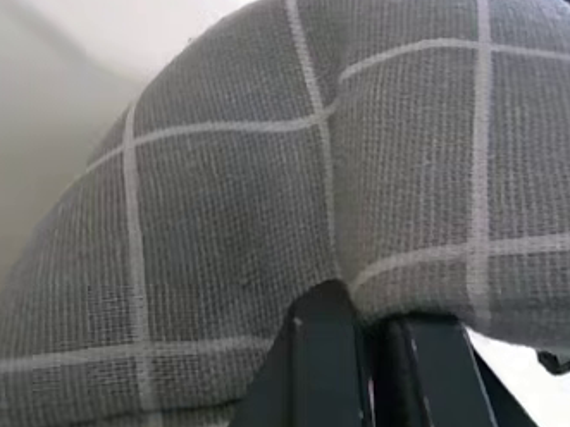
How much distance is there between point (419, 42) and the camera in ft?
0.352

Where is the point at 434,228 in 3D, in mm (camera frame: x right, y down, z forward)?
(19, 2, 85)

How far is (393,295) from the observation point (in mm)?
81

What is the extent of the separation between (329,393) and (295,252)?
0.040 metres

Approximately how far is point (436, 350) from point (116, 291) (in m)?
0.048

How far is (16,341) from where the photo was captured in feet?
0.314

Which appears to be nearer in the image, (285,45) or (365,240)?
(365,240)

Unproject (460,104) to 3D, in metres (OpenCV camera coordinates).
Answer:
(0.025, -0.015, 0.097)

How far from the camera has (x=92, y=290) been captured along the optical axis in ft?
0.323

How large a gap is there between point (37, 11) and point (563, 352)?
0.180 m

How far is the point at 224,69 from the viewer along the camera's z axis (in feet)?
0.410

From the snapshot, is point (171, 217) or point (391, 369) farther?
point (171, 217)

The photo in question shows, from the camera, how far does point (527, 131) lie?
9.3 centimetres

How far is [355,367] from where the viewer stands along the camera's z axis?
69 mm

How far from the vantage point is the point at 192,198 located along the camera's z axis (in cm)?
10.6

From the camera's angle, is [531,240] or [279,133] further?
[279,133]

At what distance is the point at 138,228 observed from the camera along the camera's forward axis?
103mm

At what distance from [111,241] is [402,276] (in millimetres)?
45

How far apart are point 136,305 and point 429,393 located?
0.047 meters

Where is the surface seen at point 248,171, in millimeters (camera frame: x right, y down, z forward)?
(-6, -7, 110)

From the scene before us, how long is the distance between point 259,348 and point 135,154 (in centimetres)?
3.9
